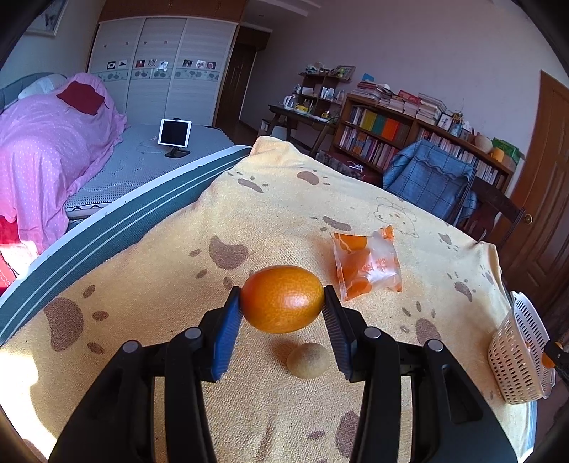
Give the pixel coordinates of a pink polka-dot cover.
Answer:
(46, 142)

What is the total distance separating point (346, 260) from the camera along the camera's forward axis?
0.206 m

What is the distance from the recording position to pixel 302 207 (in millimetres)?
315

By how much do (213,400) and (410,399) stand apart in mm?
160

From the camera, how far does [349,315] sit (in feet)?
0.297

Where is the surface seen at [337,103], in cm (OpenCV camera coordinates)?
(61.6, -147.8, 208.8)

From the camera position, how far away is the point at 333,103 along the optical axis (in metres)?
2.151

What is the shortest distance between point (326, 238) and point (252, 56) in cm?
583.4

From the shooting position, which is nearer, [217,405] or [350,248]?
[217,405]

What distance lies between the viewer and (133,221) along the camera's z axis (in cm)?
21.8

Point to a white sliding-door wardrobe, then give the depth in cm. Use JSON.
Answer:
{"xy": [160, 67], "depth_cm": 219.7}

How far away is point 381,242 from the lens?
0.211 metres

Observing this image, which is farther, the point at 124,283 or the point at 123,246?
the point at 123,246

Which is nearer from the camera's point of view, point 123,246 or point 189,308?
point 189,308

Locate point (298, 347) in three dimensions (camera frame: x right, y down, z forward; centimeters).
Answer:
(1.1, 7.7, 13.6)

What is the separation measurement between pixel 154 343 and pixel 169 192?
0.224m

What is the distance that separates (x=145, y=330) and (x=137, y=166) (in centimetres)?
124.0

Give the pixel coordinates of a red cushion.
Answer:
(82, 97)

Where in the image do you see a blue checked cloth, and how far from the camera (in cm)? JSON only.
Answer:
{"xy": [430, 177], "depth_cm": 110.5}

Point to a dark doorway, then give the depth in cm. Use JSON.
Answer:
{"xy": [236, 89], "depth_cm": 439.7}

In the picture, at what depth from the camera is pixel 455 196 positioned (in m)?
0.974

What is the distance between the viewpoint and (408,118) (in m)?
1.287

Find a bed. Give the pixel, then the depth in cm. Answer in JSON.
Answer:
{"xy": [142, 156], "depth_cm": 111.9}
